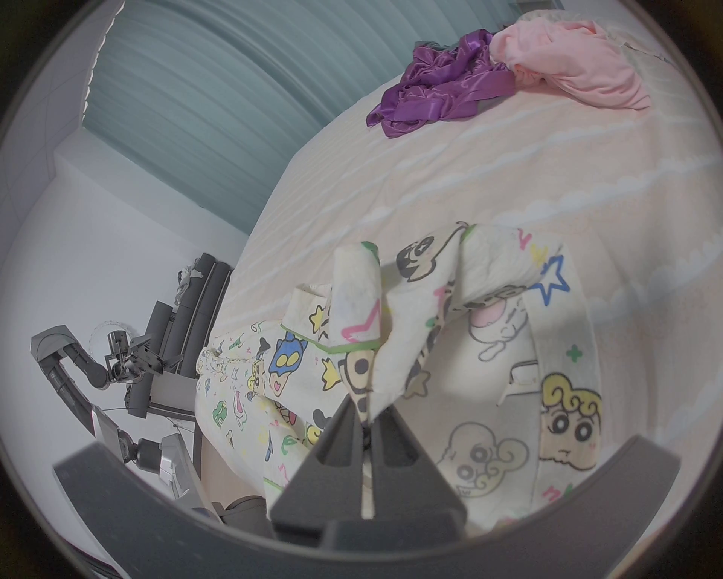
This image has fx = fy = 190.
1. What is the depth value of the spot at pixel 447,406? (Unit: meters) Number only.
0.093
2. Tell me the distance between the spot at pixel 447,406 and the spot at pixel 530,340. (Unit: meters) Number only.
0.057
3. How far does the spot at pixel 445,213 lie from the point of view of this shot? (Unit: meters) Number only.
0.151
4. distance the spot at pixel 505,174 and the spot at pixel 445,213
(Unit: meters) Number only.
0.068
